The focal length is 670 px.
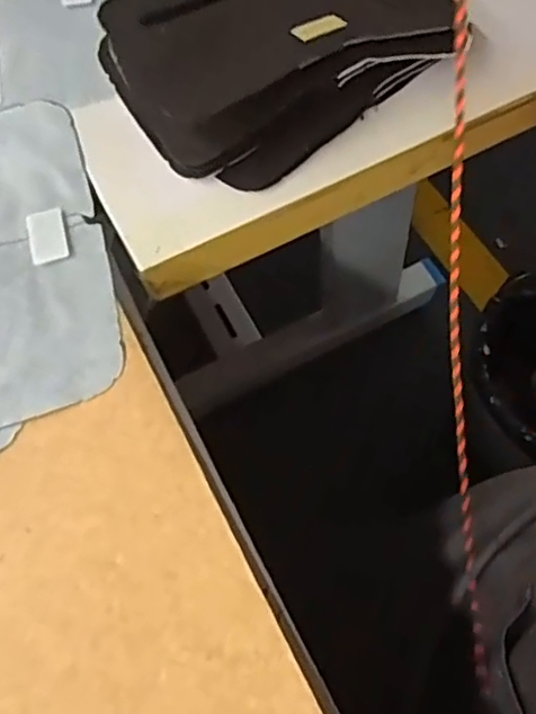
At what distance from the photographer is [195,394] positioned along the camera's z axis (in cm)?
106.5

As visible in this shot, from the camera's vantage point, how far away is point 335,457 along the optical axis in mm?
1081

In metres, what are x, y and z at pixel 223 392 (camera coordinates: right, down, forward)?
(-0.064, 0.054, 1.076)

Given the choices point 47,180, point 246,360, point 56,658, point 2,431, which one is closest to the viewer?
point 56,658

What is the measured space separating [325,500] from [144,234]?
30.03 inches

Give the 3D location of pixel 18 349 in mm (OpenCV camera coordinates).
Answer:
(-121, -4, 345)

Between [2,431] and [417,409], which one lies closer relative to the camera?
[2,431]

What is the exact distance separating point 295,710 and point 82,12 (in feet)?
1.38

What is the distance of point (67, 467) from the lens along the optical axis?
1.050 ft

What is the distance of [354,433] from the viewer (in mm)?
1095

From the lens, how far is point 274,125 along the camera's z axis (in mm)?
363

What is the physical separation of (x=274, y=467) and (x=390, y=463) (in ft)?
0.63

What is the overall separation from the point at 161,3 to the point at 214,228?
0.472 ft

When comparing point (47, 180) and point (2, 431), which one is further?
point (47, 180)

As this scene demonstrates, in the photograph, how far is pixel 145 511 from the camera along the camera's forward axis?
0.31 meters

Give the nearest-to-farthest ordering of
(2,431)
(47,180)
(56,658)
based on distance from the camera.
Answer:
(56,658), (2,431), (47,180)

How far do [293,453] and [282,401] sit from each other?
0.281 ft

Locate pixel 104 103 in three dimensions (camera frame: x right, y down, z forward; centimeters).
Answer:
(-9.4, -15.1, 40.5)

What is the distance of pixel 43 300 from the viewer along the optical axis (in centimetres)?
35.5

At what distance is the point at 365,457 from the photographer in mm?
1086

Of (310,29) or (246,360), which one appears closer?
(310,29)

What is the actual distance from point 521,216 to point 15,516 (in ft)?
2.85

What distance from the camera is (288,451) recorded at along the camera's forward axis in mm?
1074
